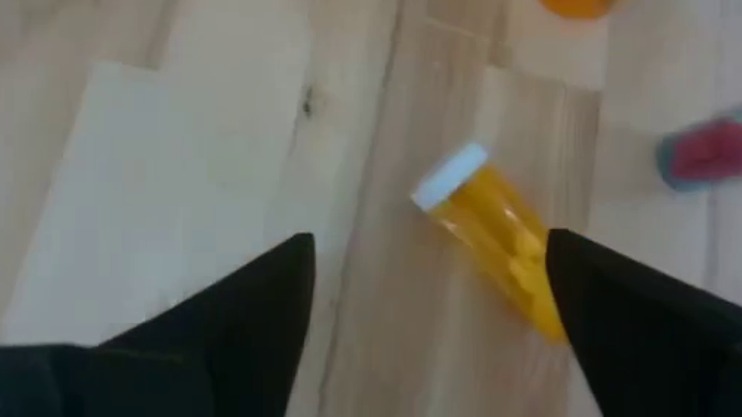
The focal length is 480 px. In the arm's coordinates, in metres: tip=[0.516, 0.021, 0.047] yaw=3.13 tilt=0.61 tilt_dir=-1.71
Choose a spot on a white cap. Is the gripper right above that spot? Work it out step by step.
White cap: at (447, 178)
Going straight down, the gripper lands at: (404, 263)
Error right in the picture ≈ 0.012 m
Error up in the picture ≈ 0.026 m
Picture right, in the arm's axes = (cos(yaw), sin(yaw)) = (cos(3.13), sin(3.13)) = (-1.000, 0.012)
Picture up, in the arm's axes = (-sin(yaw), cos(yaw)) = (-0.012, -1.000)
Move = error right × picture right + error up × picture up = 0.012 × (-1.000, 0.012) + 0.026 × (-0.012, -1.000) = (-0.012, -0.026) m
Target = tip + move = (0.516, 0.021) + (-0.012, -0.026) = (0.504, -0.005) m
Distance to move = √((-0.012)² + (-0.026)²) = 0.029 m
Lined up (within 0.02 m)? 0.029 ≥ 0.02, so no
